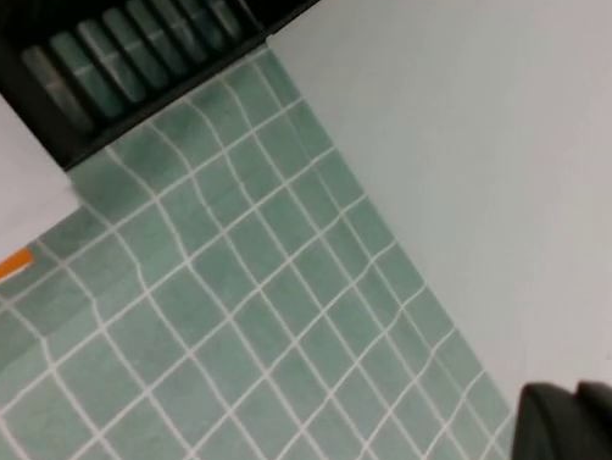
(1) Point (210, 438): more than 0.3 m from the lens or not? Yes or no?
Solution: Yes.
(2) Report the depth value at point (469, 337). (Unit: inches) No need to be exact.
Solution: 27 in.
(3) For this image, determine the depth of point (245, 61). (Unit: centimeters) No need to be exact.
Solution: 61 cm.
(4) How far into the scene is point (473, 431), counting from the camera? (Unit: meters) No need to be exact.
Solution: 0.68 m.
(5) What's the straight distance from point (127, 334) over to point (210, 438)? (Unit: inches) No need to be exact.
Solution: 4 in.
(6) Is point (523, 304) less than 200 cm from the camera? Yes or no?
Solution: Yes.
